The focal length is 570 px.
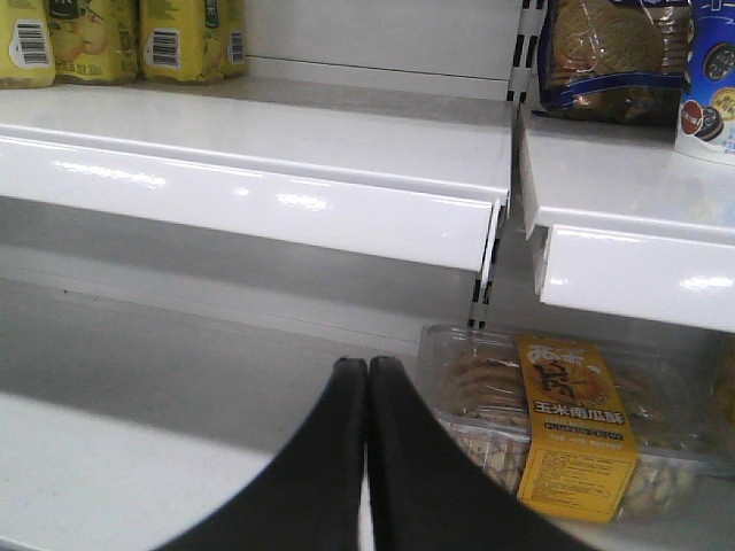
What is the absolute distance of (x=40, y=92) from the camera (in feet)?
1.256

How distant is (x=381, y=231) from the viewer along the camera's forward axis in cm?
23.6

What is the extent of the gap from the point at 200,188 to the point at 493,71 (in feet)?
1.227

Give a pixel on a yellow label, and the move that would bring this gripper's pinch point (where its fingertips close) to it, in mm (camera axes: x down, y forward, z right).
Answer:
(574, 426), offset (93, 294, 151)

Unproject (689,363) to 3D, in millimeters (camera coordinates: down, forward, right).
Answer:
(106, 577, 325)

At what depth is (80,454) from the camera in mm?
490

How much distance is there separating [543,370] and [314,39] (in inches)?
15.00

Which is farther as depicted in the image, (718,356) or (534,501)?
(718,356)

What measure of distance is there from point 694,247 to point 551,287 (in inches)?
1.87

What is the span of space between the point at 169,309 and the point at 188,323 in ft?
0.147

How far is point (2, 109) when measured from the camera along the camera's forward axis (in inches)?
12.46

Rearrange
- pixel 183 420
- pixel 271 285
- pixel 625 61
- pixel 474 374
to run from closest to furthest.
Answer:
1. pixel 625 61
2. pixel 474 374
3. pixel 183 420
4. pixel 271 285

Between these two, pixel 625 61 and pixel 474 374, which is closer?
pixel 625 61

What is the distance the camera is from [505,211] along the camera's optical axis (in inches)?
9.05

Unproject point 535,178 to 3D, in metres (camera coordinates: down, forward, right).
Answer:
(-0.035, 0.250, 0.074)

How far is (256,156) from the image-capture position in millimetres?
256

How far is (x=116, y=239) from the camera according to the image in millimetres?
722

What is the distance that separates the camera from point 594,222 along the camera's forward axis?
0.667 feet
